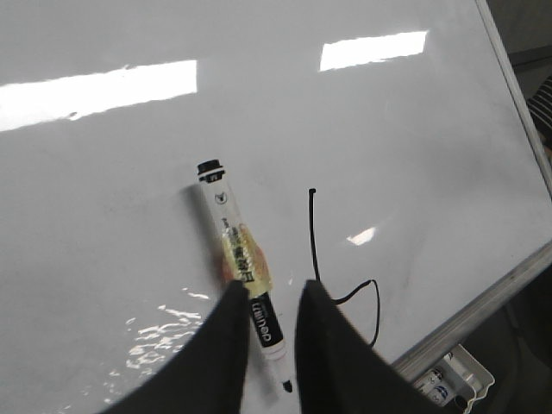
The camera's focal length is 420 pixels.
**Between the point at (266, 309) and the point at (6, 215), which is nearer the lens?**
The point at (6, 215).

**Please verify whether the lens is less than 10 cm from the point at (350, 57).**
No.

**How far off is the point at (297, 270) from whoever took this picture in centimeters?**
27.9 cm.

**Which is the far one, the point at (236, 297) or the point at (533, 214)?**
The point at (533, 214).

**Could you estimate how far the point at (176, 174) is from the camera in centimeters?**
24.7 cm.

